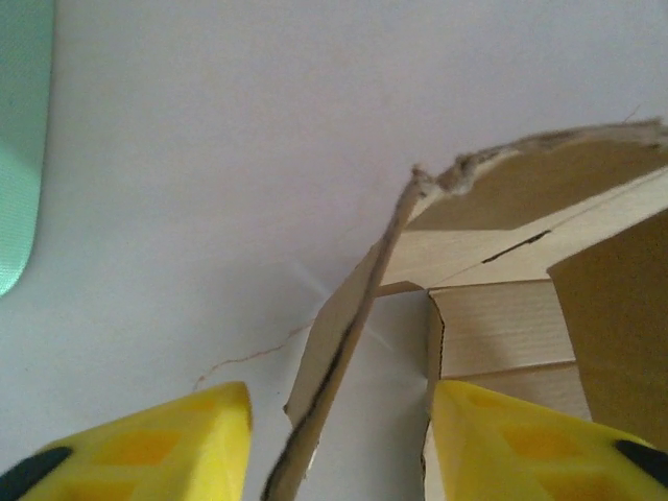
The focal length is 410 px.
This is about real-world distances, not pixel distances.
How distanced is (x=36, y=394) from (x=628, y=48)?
0.37 metres

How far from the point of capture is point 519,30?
9.45 inches

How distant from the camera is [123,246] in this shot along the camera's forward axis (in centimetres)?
18.0

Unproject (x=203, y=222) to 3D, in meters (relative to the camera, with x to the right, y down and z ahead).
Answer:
(-0.061, -0.012, 0.189)

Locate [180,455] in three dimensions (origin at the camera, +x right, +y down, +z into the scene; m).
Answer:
(-0.024, 0.031, 0.062)

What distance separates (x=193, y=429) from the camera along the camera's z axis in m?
0.07

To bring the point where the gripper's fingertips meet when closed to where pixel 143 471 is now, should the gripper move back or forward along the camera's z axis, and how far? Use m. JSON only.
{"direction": "back", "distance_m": 0.035}

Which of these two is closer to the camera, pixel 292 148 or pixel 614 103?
pixel 292 148

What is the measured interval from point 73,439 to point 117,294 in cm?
12.3

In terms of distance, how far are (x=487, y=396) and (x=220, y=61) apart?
18.7 cm

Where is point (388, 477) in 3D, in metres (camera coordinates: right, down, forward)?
(0.026, 0.111, 0.199)

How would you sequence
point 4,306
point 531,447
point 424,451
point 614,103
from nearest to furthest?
point 531,447
point 4,306
point 424,451
point 614,103

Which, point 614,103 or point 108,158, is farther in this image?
point 614,103

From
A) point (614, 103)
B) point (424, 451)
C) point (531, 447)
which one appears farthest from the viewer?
point (614, 103)

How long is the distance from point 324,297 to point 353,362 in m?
0.04

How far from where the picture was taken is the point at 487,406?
0.08 meters

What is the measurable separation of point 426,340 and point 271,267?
0.09m

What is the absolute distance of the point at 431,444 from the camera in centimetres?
20.5

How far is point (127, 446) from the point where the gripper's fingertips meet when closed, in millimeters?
44

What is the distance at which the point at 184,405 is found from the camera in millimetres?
79

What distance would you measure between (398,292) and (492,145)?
100 mm

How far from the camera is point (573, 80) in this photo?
0.25 meters

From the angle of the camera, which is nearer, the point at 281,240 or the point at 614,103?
the point at 281,240

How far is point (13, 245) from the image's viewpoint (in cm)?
15.4

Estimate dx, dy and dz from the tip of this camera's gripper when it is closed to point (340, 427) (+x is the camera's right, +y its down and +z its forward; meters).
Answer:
(0.001, 0.050, 0.102)

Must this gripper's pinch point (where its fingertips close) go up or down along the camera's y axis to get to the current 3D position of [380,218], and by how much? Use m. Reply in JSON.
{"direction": "up", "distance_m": 0.051}

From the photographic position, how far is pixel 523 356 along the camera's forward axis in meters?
0.20
